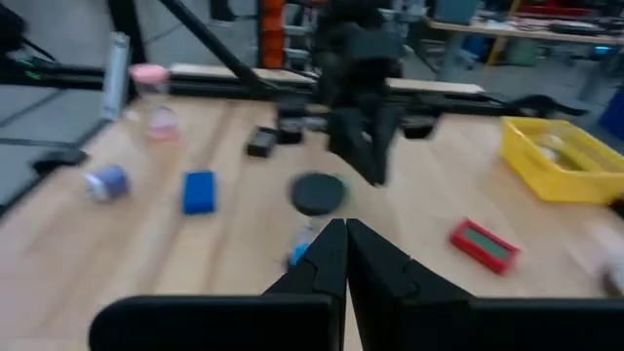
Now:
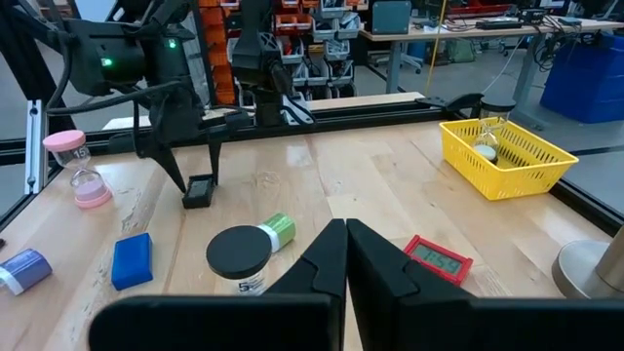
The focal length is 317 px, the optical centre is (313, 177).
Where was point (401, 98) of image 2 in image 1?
[459, 89]
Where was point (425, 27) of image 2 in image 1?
[490, 22]
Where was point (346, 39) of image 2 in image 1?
[406, 22]
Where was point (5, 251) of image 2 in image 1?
[92, 164]
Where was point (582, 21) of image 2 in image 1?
out of view
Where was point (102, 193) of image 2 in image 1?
[173, 129]
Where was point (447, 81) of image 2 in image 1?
[500, 83]
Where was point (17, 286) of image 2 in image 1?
[105, 193]
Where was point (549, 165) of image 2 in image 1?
[614, 175]
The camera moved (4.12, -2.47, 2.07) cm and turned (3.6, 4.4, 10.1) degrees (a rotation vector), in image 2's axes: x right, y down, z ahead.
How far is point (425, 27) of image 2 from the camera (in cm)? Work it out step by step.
In image 1: (490, 22)
Lens distortion: small
With the camera's turn undone = (490, 22) rotated by (-3.6, -4.4, -10.1) degrees = (429, 26)
Shift in x = 429 - 425 = 4 px, too small to triangulate
Depth ~ 208.8 cm
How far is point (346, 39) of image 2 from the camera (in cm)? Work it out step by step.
In image 1: (406, 22)
Lens distortion: small
With the camera's turn undone = (406, 22) rotated by (-3.6, -4.4, -10.1) degrees = (353, 37)
Shift in x = 353 - 346 = 7 px, too small to triangulate
Depth ~ 203.9 cm
